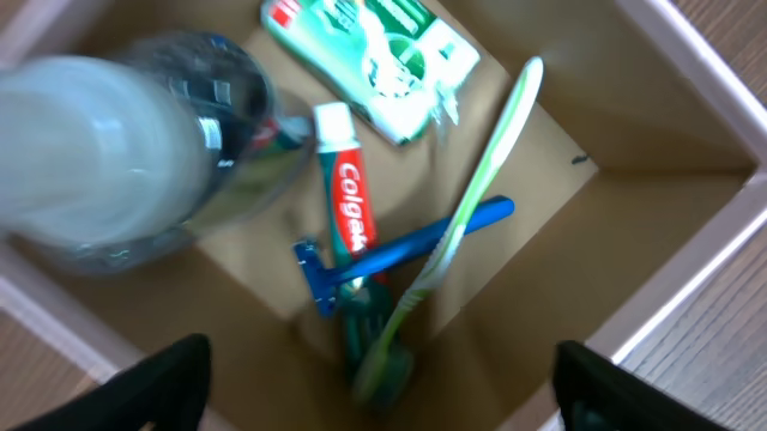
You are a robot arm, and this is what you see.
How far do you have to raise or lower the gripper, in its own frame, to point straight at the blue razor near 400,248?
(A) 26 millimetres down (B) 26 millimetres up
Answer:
A
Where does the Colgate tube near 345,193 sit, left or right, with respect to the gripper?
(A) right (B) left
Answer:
B
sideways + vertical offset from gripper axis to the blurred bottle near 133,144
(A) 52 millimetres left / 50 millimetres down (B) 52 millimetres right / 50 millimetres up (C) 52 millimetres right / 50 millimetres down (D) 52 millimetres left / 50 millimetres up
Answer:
D
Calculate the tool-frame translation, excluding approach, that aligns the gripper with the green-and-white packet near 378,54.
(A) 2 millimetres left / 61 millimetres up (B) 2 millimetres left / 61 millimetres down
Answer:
A
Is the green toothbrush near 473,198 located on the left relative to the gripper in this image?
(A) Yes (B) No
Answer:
B
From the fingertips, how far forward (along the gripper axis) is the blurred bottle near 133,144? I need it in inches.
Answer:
0.4 inches
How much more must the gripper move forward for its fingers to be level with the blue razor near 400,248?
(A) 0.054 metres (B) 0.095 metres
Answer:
B
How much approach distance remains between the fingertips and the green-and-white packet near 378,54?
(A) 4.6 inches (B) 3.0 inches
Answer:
A
